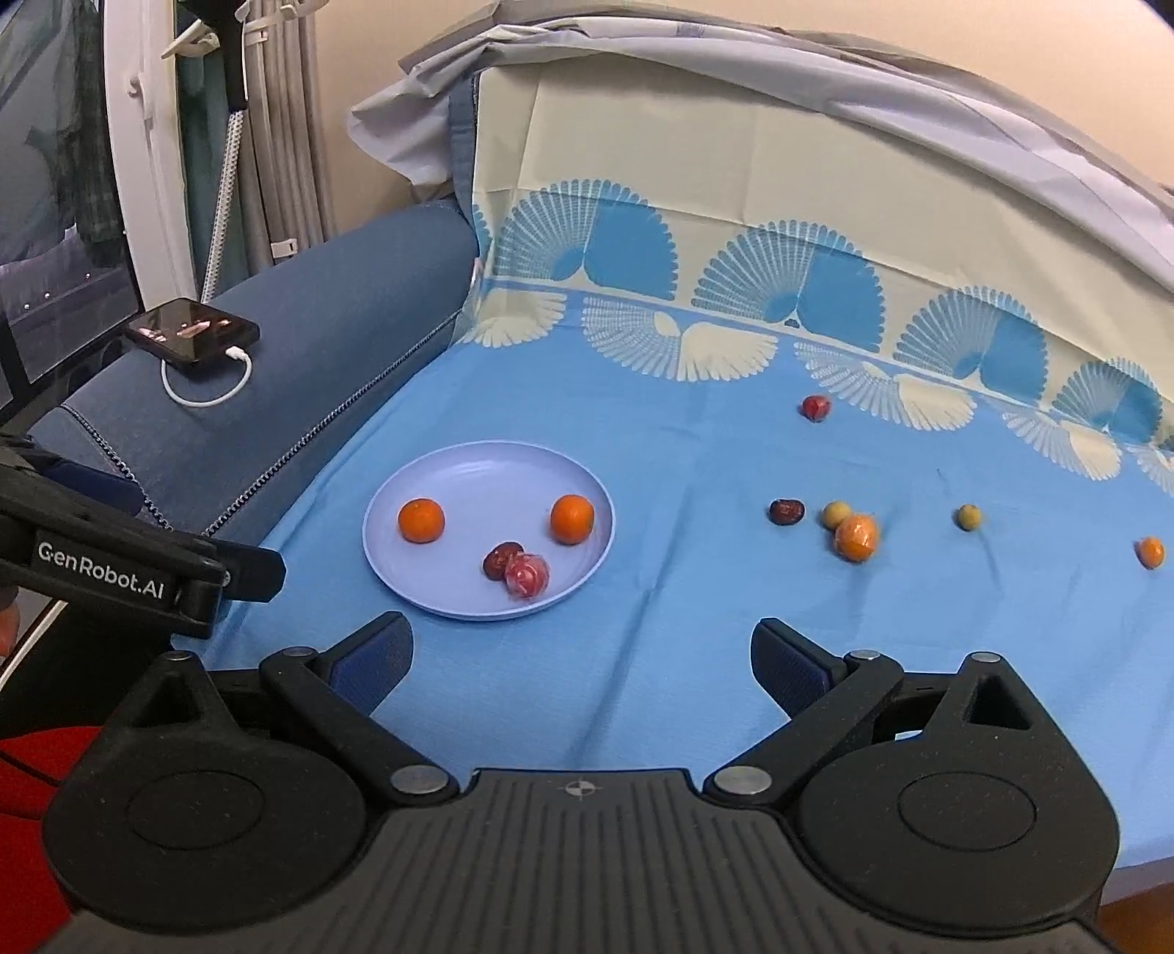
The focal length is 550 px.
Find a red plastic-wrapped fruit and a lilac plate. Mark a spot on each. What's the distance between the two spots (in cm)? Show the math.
Red plastic-wrapped fruit: at (527, 574), depth ≈ 37.6 cm
Lilac plate: at (495, 492), depth ≈ 47.1 cm
Difference in the image plane ≈ 6.9 cm
Depth difference = 47.1 − 37.6 = 9.5 cm
Distance = √(difference in the image plane² + depth difference²) = √(6.9² + 9.5²) = 11.7 cm
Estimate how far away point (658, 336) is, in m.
0.711
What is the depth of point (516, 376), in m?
0.643
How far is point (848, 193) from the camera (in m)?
0.591
